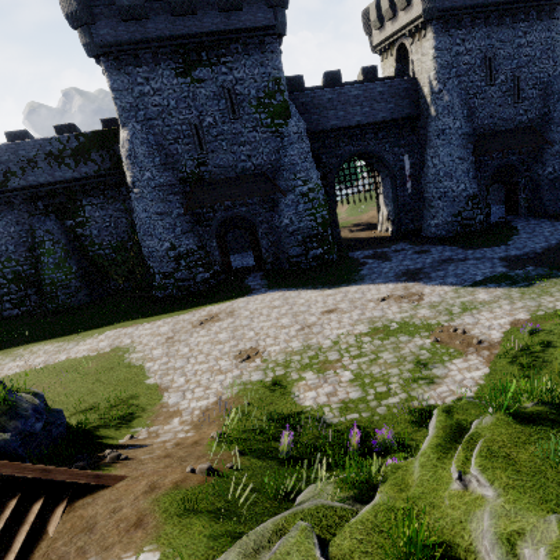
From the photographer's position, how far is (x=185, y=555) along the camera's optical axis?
6642 mm

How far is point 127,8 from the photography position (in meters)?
24.9

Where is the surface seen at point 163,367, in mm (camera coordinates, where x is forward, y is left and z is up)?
(18008, 4412, -3456)

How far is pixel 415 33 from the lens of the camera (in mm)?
29714

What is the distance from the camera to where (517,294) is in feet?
57.2

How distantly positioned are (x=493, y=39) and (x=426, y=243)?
14195 millimetres

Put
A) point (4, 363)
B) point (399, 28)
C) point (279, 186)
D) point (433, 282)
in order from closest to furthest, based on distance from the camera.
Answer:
point (433, 282)
point (4, 363)
point (279, 186)
point (399, 28)

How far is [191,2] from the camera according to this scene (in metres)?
25.1

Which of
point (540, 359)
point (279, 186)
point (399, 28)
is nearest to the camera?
point (540, 359)

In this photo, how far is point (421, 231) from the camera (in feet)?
110

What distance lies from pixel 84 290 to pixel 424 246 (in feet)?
74.3

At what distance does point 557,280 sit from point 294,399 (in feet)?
42.8

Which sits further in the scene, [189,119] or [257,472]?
[189,119]

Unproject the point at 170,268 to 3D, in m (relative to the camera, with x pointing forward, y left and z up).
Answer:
(28.39, 6.48, 0.67)

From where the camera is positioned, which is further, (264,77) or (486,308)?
(264,77)

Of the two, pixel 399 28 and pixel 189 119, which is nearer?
pixel 189 119

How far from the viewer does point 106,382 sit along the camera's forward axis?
58.3 feet

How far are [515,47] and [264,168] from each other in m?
19.1

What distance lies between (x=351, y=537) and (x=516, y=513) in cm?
214

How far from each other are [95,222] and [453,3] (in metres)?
26.9

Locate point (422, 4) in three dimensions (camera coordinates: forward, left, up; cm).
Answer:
(2721, -905, 1720)

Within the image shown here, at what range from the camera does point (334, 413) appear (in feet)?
40.5

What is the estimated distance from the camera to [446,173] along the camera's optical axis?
96.5 feet
